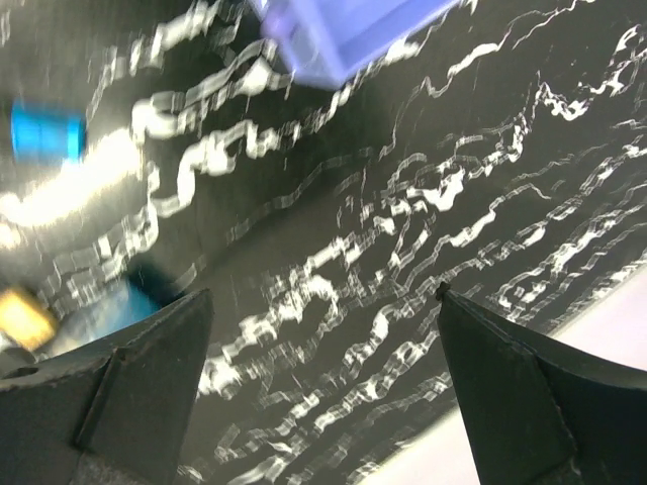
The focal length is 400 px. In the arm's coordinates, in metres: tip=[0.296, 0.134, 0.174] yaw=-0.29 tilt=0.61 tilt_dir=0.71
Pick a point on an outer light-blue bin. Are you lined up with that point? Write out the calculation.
Outer light-blue bin: at (315, 37)
Where the gripper would land if lowered vertically: (246, 199)
Gap right in the image ≈ 0.029 m
Gap up in the image ≈ 0.098 m
Image right, in the arm's axes = (cos(yaw), sin(yaw)) = (cos(-0.29), sin(-0.29)) = (0.958, -0.286)
Image up, in the arm's axes = (-sin(yaw), cos(yaw)) = (0.286, 0.958)
Move = gap right × image right + gap up × image up = 0.029 × (0.958, -0.286) + 0.098 × (0.286, 0.958) = (0.056, 0.086) m
Goal = tip + move = (0.296, 0.134) + (0.056, 0.086) = (0.352, 0.220) m
Length of the move = √(0.056² + 0.086²) = 0.103 m
Lined up (within 0.02 m)? 0.103 ≥ 0.02, so no
